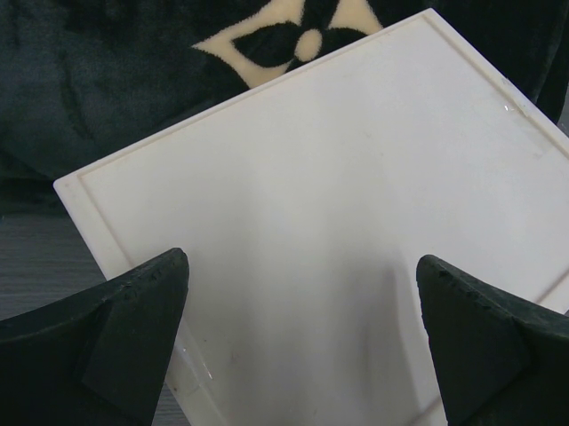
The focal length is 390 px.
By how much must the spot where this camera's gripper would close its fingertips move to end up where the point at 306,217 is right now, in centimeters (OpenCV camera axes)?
(0.4, -1.7, 2.5)

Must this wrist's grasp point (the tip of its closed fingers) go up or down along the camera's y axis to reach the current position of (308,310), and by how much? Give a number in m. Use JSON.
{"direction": "down", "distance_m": 0.021}

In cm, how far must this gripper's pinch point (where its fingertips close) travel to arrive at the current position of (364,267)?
3.4

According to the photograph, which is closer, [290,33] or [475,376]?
[475,376]

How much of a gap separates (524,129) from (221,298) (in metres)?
0.181

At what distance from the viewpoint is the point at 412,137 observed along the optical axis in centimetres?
19.6

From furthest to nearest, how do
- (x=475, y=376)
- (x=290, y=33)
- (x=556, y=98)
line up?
1. (x=556, y=98)
2. (x=290, y=33)
3. (x=475, y=376)

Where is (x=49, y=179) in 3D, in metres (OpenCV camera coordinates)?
(-0.209, -0.030, 0.352)

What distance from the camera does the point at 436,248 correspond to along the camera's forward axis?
0.564 ft

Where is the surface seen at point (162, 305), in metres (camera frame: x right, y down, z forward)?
(-0.039, 0.030, 0.125)

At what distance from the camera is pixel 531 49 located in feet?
0.991

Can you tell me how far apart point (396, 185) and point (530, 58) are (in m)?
0.223

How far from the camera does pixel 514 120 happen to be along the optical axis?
0.666ft

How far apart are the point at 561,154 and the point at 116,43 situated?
28.5cm

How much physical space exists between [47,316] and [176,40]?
0.236 metres

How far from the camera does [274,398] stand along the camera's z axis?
0.470 ft

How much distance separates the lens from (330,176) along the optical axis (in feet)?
0.605

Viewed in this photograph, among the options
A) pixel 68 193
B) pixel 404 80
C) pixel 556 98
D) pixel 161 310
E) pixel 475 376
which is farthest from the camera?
pixel 556 98

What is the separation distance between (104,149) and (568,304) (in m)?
0.318

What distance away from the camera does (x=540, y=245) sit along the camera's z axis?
0.174m

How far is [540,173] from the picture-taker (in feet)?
0.623

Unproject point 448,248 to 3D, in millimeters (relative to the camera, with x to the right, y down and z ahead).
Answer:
(76, 16, 172)

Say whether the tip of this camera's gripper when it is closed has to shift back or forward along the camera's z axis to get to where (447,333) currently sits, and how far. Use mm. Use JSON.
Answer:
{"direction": "back", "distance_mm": 37}

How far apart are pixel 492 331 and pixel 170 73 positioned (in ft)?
0.876

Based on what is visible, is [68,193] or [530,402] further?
[68,193]

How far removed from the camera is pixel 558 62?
12.38 inches

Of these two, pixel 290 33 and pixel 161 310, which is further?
pixel 290 33
